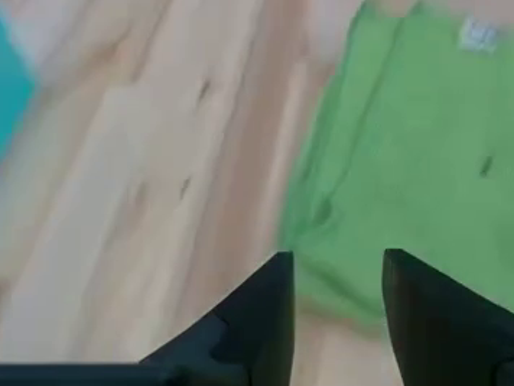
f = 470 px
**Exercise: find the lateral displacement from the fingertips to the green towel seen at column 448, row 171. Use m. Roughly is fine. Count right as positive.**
0.08

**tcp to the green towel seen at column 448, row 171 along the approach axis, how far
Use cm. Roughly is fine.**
16

